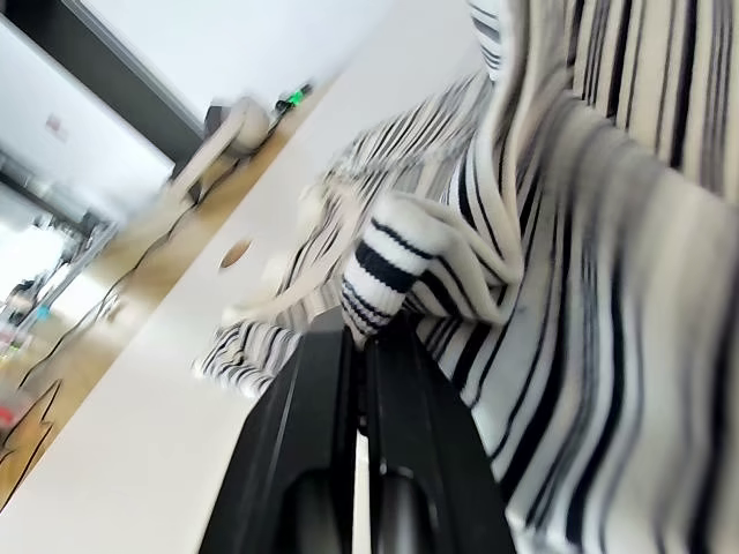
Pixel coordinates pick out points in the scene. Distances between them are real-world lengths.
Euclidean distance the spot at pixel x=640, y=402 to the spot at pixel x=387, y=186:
7 inches
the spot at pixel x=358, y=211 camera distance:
9 inches
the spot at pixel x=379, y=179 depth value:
10 inches
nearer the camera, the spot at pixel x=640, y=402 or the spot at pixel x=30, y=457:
the spot at pixel x=640, y=402
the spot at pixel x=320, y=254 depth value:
9 inches
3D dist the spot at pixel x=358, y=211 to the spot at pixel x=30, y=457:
17 inches
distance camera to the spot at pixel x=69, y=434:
13 inches
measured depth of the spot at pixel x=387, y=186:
9 inches
